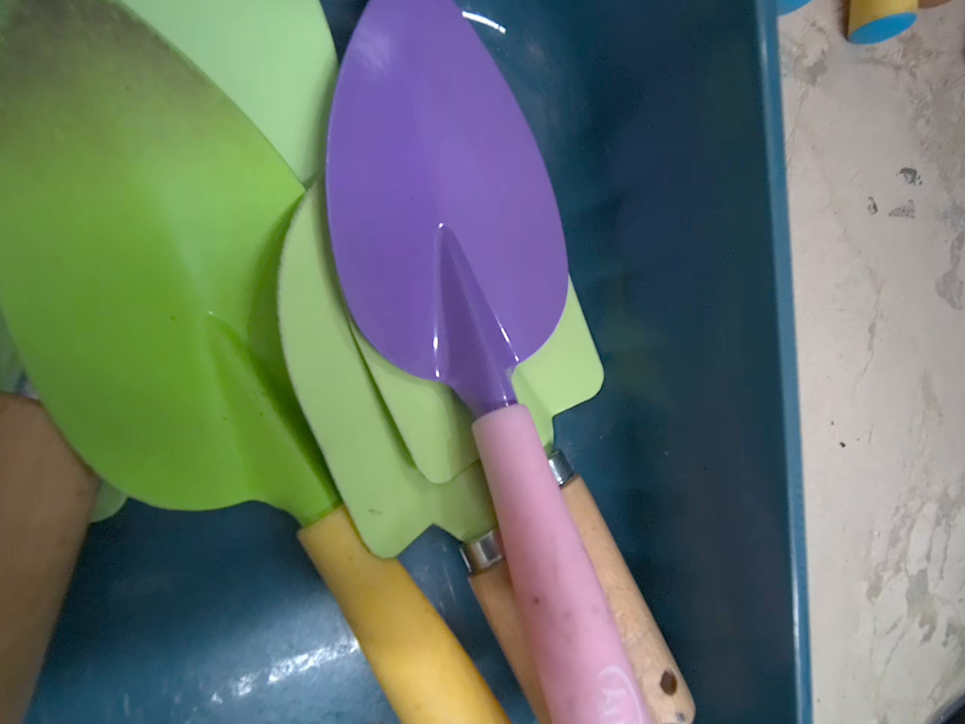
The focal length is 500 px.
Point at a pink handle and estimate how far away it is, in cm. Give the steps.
Location: (596, 705)
Edges: (526, 633), (609, 609)
Size in the image = √((609 - 526)² + (633 - 609)²) = 86 px
Real size ≈ 2.3 cm
Distance = focal length × real size / size in the image = 500 × 2.3 / 86 = 13.4 cm
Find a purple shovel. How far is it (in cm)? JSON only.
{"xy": [448, 238], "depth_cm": 13.4}
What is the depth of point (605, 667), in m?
0.126
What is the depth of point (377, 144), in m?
0.123
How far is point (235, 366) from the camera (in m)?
0.117
